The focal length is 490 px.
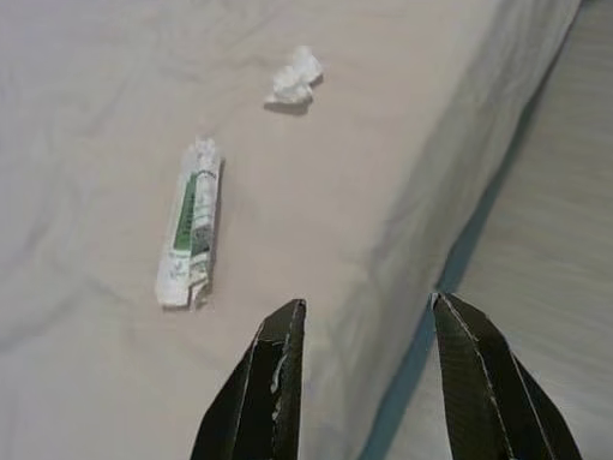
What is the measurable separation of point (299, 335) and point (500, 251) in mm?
801

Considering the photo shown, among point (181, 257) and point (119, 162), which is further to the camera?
point (119, 162)

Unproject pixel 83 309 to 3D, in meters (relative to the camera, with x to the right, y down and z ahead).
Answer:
(-0.166, 0.059, 0.376)

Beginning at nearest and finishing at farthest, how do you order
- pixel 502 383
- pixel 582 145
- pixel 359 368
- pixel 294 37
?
pixel 502 383, pixel 359 368, pixel 294 37, pixel 582 145

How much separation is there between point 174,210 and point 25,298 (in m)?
0.133

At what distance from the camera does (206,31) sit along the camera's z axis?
0.517 meters

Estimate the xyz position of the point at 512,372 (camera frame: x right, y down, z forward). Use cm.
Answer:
(3.5, 2.4, 8.0)

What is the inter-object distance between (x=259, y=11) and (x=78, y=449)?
0.425 m

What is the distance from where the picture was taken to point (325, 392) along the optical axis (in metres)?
0.357

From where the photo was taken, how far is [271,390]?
0.264 ft

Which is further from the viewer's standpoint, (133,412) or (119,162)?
(119,162)

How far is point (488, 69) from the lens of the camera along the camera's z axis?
1.649 ft

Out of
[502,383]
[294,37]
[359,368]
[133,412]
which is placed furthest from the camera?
[294,37]

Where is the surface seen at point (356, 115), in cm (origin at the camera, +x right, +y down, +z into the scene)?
(4.3, -9.6, 41.5)

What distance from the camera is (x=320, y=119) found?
42.0 centimetres

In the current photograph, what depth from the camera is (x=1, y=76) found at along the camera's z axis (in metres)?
0.561

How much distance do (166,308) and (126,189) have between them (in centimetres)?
12.4

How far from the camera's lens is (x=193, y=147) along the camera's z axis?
1.404ft

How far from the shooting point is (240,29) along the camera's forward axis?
50.4 centimetres

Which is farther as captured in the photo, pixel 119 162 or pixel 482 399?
pixel 119 162

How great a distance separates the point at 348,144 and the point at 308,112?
52mm

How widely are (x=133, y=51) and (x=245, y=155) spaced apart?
21.5 centimetres

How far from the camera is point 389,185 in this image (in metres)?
0.396
